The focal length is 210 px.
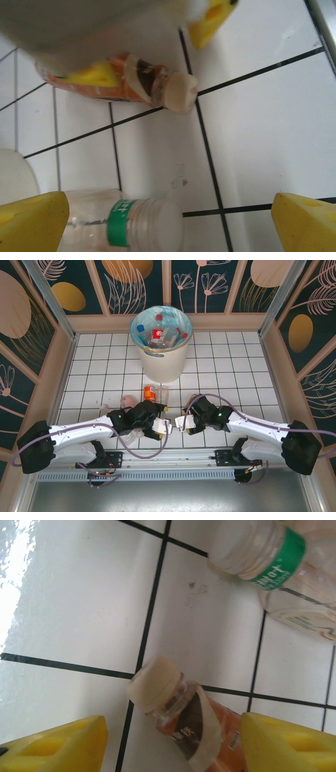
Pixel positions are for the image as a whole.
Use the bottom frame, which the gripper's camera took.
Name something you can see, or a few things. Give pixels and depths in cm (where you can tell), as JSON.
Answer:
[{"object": "clear bottle", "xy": [278, 556]}, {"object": "cream cap", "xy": [154, 683], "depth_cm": 11.2}]

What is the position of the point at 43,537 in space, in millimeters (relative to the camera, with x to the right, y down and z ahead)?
(-72, -64, 119)

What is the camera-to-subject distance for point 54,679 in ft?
0.399

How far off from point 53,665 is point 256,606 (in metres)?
0.160

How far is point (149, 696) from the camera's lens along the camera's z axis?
0.113 m

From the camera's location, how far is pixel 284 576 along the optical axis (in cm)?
13.2

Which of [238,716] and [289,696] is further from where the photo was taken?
[289,696]

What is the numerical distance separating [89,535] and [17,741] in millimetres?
117

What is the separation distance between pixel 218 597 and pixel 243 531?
0.171 feet

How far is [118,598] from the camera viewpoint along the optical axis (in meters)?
0.134

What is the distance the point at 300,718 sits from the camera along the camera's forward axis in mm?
197

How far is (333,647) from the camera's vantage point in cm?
21.2

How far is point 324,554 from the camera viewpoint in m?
0.143

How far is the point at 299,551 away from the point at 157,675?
11.5cm

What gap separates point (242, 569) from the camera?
0.428 feet

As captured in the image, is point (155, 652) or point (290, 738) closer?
point (290, 738)

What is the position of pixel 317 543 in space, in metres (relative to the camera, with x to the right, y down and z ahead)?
(0.110, -0.077, 0.151)
